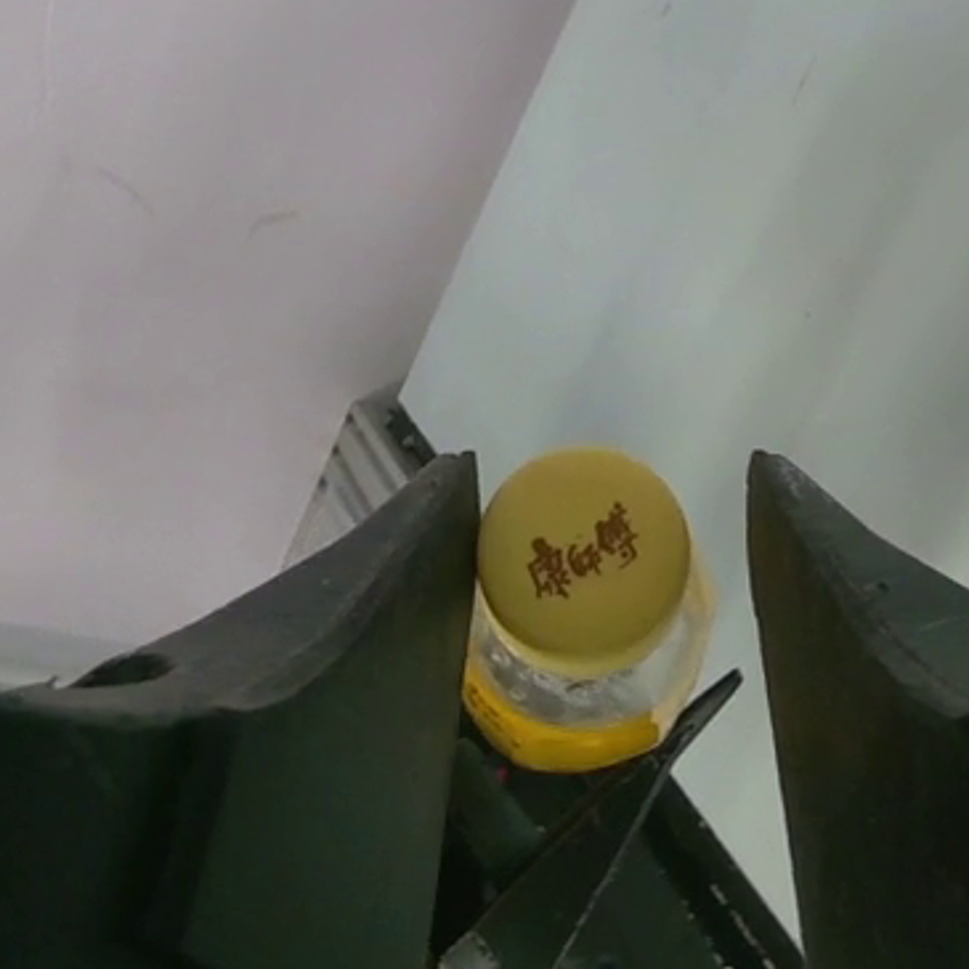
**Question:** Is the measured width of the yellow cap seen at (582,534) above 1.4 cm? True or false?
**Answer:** true

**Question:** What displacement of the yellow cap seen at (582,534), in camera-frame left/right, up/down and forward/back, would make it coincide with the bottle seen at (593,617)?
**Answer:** 0.1 cm to the right, 1.1 cm down and 0.1 cm back

